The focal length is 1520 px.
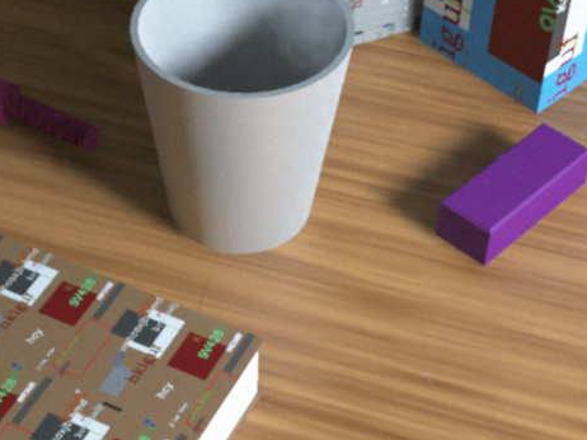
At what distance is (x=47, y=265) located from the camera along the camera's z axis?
573mm

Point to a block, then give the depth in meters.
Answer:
[512, 193], 0.624 meters

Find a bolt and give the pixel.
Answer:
[36,115]

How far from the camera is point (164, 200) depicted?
25.38 inches

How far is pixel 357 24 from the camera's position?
0.71 m

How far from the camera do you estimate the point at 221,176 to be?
58.5cm

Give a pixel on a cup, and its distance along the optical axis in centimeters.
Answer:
(242, 140), 56.7 centimeters

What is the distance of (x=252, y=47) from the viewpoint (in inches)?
24.79

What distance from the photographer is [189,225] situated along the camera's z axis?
2.038 ft

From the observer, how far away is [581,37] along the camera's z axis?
0.68 meters

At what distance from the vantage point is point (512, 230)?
625 millimetres
